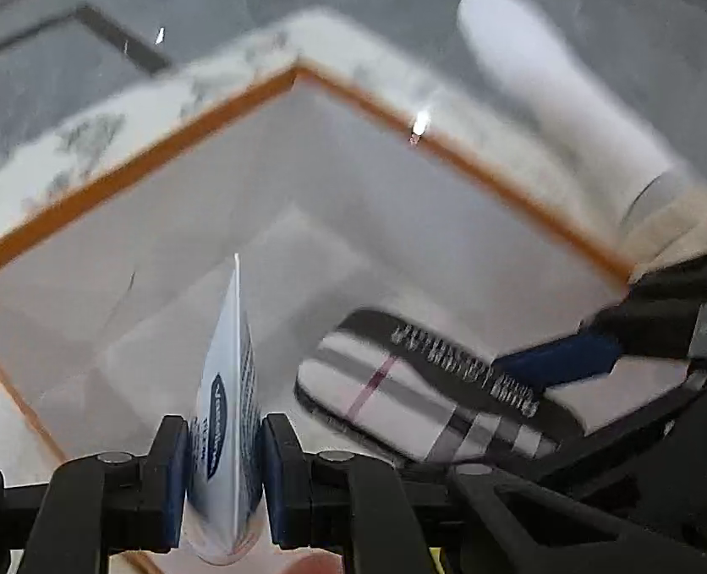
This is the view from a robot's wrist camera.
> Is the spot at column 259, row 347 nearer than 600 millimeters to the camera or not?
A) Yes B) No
A) Yes
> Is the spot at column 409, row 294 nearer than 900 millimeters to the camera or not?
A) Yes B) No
A) Yes
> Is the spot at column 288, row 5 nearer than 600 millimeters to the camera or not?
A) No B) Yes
A) No
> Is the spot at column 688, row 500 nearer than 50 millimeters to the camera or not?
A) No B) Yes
A) No
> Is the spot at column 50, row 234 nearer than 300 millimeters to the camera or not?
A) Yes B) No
A) Yes
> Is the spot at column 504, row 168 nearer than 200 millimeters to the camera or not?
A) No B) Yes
A) No
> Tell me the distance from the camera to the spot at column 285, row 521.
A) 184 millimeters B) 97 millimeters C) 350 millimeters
B) 97 millimeters
